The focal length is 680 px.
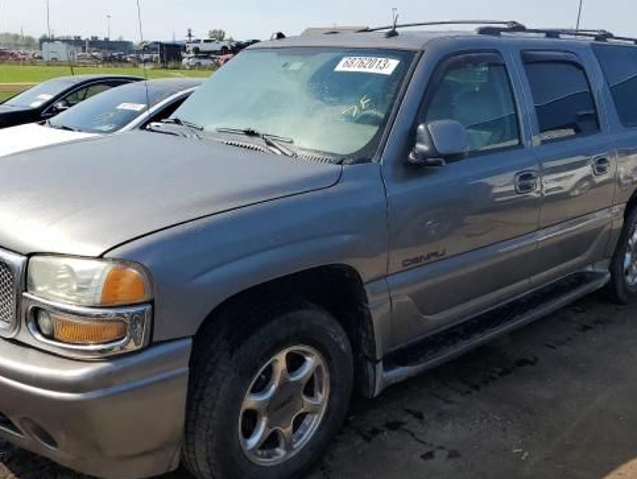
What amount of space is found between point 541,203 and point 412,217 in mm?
1164

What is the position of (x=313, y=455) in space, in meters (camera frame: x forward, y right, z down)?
(2.97, -0.02, 0.94)

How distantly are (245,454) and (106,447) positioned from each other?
599mm

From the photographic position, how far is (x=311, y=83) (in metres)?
3.52

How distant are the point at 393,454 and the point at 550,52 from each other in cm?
259

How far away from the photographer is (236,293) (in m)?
2.51

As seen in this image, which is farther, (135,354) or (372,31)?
(372,31)

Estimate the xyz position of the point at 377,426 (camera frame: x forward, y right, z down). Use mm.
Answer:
(3448, 299, 944)

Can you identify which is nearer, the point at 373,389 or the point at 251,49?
the point at 373,389

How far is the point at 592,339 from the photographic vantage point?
184 inches

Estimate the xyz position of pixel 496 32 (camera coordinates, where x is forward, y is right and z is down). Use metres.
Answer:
(3.96, 1.04, -1.21)

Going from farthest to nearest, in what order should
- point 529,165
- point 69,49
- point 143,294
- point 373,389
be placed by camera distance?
point 69,49 > point 529,165 > point 373,389 > point 143,294

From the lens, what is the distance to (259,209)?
261 cm

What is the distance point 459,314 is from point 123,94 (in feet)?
15.9

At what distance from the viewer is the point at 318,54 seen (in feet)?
12.1

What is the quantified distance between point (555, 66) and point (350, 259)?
2.19 meters

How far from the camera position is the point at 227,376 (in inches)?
98.3

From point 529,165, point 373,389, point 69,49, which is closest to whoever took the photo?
point 373,389

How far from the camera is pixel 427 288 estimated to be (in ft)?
10.8

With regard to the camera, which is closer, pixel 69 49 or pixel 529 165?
pixel 529 165

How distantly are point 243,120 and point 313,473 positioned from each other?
178 centimetres

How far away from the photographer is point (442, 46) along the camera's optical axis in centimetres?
344

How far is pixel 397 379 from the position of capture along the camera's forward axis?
126 inches
